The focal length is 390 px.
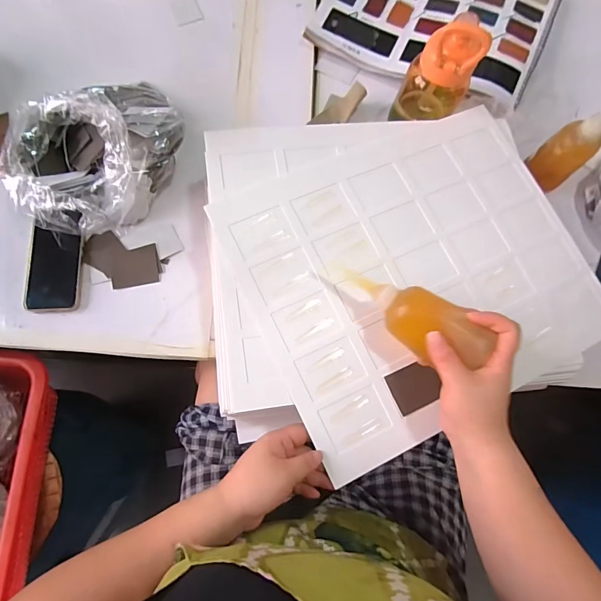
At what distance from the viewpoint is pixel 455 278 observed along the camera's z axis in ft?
1.61

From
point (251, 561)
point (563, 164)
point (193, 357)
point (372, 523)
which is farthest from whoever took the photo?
point (563, 164)

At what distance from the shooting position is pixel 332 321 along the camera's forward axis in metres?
0.45

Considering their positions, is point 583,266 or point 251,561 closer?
point 251,561

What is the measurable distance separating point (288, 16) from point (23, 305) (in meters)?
0.65

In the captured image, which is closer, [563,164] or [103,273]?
[103,273]

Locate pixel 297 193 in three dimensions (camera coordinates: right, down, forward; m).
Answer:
(-0.006, -0.132, 0.486)

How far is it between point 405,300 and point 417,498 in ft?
1.06

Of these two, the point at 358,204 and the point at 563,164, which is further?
the point at 563,164

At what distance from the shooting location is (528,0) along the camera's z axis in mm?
722

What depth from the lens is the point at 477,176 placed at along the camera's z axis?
540 millimetres

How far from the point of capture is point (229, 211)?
46.7cm

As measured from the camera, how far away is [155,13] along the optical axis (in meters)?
0.69

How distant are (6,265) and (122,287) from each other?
188mm

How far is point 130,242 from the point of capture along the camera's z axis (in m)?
0.57

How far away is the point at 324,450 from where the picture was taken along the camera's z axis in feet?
1.35

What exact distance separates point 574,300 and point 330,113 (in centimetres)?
44.2

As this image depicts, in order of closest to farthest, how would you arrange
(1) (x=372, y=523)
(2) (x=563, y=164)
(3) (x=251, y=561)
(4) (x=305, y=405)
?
(3) (x=251, y=561), (4) (x=305, y=405), (1) (x=372, y=523), (2) (x=563, y=164)

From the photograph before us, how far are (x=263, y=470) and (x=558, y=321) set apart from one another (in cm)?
40.8

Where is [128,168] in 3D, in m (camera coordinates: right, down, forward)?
(-0.226, -0.172, 0.495)

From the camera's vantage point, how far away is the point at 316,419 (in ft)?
1.38

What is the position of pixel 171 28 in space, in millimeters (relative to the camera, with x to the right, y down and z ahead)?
(-230, -478, 685)

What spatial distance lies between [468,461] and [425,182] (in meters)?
0.34
